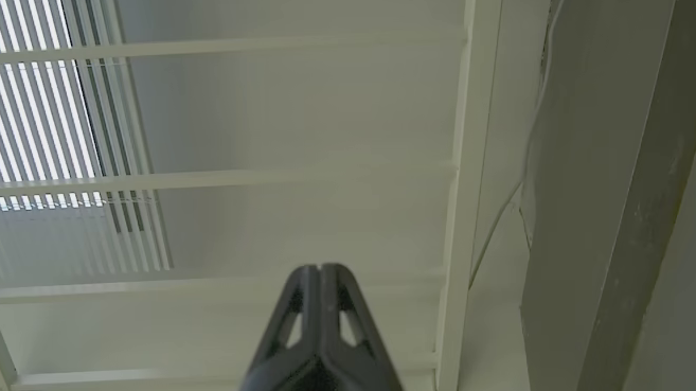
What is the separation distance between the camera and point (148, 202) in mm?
941

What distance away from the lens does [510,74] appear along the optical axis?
0.936 metres

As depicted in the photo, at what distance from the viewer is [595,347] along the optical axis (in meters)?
0.766

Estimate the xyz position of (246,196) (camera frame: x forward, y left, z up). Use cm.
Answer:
(100.5, 19.9, -0.3)

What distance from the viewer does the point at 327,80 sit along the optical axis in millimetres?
963

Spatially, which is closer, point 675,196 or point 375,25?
point 675,196

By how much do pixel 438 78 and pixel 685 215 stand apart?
0.467 meters

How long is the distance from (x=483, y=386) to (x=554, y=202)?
1.211 feet

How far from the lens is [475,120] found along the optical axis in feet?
2.459

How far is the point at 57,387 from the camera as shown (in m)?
0.911

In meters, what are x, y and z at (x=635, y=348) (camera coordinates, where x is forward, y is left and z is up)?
(0.770, -0.419, -0.224)

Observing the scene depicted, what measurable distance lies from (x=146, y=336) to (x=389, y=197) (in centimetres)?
54.9

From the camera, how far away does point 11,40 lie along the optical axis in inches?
29.76

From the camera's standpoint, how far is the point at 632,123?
2.162ft

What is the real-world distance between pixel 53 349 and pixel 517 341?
2.964ft

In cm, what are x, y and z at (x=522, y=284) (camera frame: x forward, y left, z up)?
(104.4, -34.5, -17.8)

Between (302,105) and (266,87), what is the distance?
0.243 ft

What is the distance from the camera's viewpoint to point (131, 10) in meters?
0.873

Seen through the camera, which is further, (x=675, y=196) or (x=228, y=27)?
(x=228, y=27)

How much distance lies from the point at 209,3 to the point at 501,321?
79.5 cm

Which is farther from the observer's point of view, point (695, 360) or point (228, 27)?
point (228, 27)
